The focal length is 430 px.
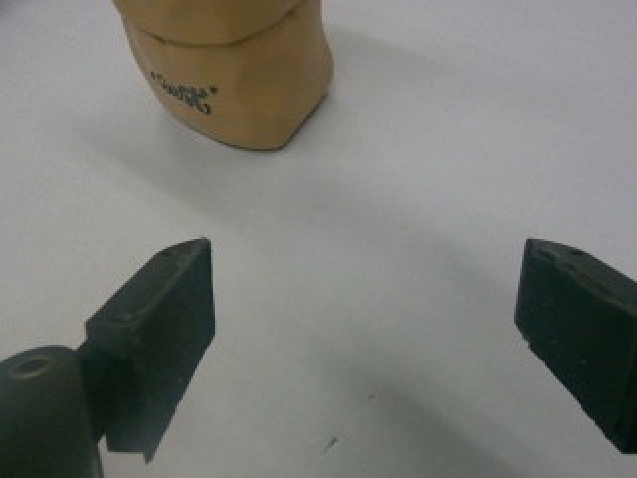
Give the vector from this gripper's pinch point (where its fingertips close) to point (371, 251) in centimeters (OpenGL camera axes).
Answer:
(0.9, 0.1, -5.1)

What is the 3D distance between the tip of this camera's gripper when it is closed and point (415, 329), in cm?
4.8

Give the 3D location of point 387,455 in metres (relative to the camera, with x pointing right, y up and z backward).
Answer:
(0.021, -0.065, -0.129)

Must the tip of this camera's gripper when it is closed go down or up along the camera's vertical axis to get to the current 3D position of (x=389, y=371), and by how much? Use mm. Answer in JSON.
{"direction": "down", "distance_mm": 37}

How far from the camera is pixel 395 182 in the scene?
17.7 centimetres

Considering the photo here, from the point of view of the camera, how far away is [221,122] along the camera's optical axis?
17.7cm

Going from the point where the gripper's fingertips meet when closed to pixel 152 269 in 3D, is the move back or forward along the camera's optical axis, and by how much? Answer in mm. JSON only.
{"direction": "back", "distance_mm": 30}

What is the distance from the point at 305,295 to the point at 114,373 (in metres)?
0.096

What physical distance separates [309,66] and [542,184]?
0.338 feet

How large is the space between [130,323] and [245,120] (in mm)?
124

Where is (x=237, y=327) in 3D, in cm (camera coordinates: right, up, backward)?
(-2.9, -3.2, -15.5)

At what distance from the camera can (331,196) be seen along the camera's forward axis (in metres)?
0.177

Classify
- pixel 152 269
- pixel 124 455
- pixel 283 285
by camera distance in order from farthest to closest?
pixel 283 285 → pixel 124 455 → pixel 152 269

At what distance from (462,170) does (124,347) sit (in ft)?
0.485

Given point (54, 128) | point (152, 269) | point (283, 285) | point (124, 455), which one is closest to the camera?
point (152, 269)

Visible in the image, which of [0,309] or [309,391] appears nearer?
[309,391]

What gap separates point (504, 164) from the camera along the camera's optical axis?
174 millimetres

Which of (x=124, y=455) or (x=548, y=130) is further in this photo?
(x=548, y=130)

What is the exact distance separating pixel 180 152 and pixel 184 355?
0.139m

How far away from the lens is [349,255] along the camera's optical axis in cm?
16.3

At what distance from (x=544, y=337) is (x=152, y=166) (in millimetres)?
173

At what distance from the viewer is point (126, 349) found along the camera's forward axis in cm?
6.5

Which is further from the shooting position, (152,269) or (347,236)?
(347,236)

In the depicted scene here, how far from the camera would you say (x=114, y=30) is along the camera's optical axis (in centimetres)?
25.4

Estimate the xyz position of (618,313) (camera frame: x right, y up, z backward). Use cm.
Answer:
(4.8, -1.2, -6.8)

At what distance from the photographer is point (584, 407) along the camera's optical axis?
77 mm

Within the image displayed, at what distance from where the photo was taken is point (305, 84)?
0.580 ft
